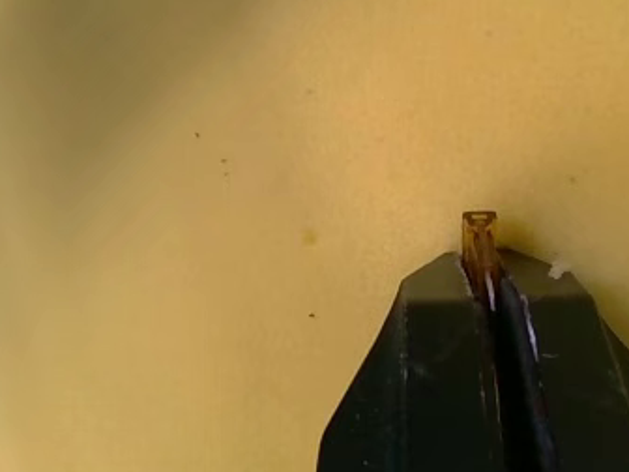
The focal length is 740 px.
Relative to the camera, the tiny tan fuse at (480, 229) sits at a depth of 9.5 cm.
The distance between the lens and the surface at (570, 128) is 9.0 cm.
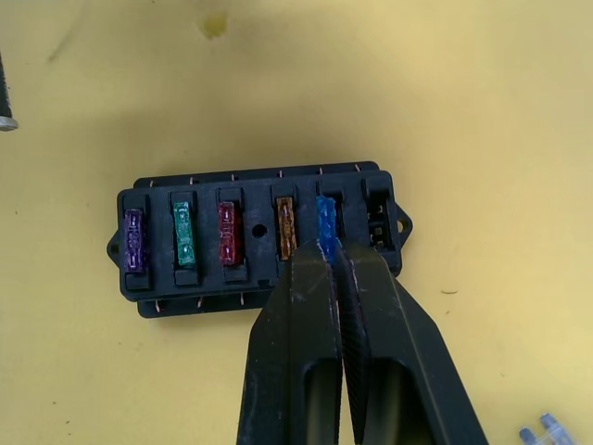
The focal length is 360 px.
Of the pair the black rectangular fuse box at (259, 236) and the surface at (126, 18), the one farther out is the surface at (126, 18).
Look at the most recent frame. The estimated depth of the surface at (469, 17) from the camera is 16.3 cm.
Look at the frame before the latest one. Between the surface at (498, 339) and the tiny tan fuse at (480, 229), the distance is 1.6 cm.
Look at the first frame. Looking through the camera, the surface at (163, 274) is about 14.5 cm away.
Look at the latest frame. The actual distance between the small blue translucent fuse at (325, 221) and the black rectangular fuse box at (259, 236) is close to 2.5 cm.
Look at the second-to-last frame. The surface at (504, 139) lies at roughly 9.6 cm from the camera.
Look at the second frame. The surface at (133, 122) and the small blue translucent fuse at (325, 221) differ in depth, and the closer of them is the small blue translucent fuse at (325, 221).
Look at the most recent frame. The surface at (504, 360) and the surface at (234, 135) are 14.0 cm apart.
